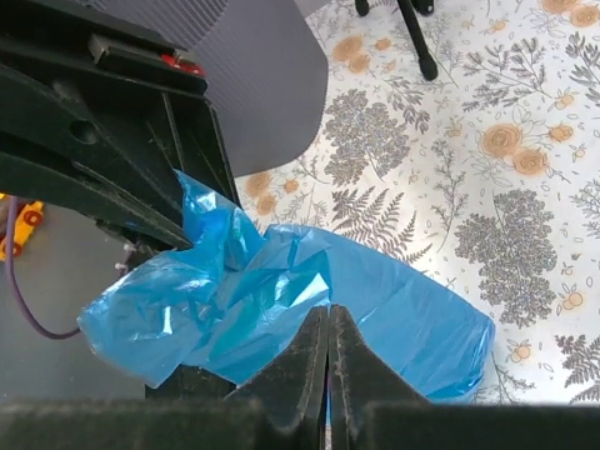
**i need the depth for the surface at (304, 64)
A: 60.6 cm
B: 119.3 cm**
A

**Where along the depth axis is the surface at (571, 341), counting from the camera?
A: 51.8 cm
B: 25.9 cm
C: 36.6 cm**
C

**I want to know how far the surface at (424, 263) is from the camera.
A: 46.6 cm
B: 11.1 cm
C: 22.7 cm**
A

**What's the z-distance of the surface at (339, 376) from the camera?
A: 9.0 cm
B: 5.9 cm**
A

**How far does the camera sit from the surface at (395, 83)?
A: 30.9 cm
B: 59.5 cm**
B

